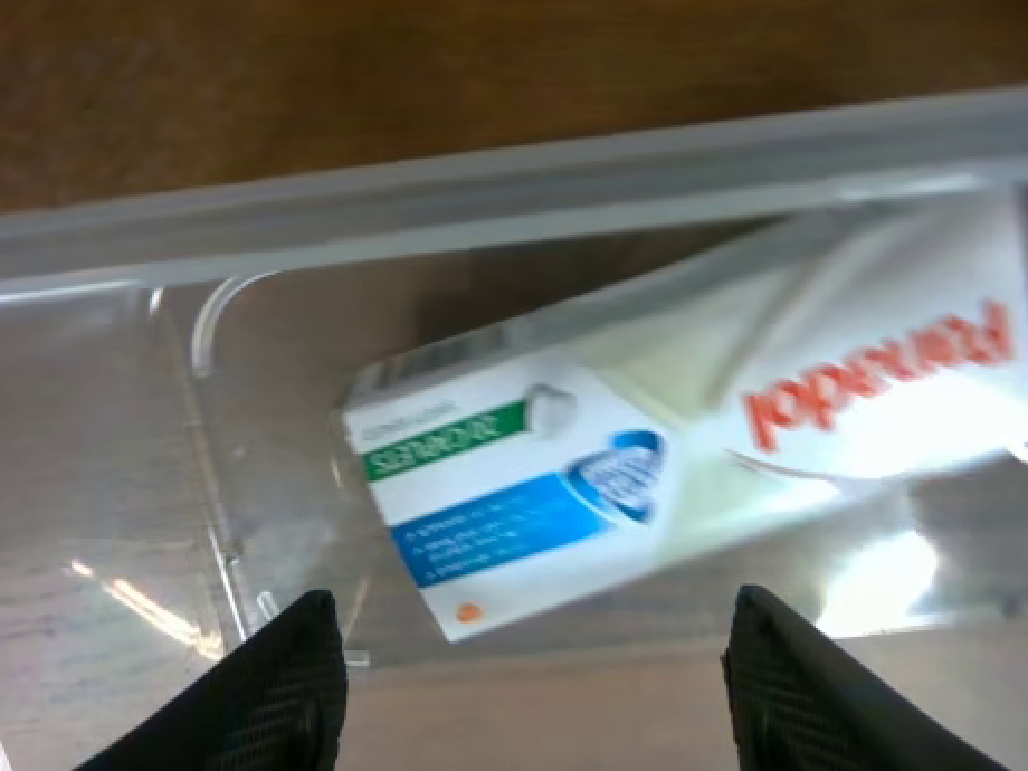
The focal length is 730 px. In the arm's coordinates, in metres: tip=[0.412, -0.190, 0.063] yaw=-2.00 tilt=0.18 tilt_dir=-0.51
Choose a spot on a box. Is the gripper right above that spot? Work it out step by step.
Box: pixel (662, 416)
Spot straight below the gripper: (535, 500)
Gap right in the image ≈ 0.022 m
Gap up in the image ≈ 0.016 m
Image right, in the arm's axes = (cos(yaw), sin(yaw)) = (cos(-2.00), sin(-2.00)) = (-0.416, -0.909)
Image up, in the arm's axes = (-sin(yaw), cos(yaw)) = (0.909, -0.416)
Move = gap right * image right + gap up * image up = 0.022 * (-0.416, -0.909) + 0.016 * (0.909, -0.416) = (0.005, -0.027) m
Goal = tip + move = (0.412, -0.190) + (0.005, -0.027) = (0.417, -0.217) m
Length of the move = sqrt(0.005^2 + (-0.027)^2) = 0.027 m
Lined up (within 0.02 m)? 0.027 >= 0.02, so no
